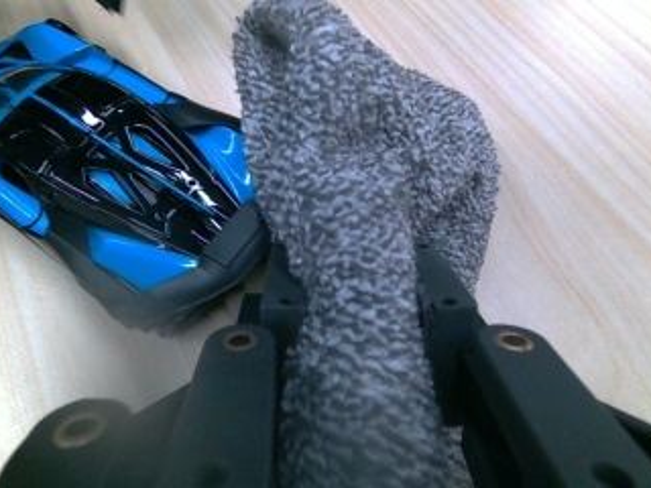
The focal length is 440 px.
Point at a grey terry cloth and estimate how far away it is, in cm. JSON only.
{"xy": [369, 147], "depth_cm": 9.3}
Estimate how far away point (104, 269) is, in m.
0.121
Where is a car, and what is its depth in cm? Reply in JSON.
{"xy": [102, 161], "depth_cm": 13.0}
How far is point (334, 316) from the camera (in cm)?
7.5
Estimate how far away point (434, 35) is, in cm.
18.4
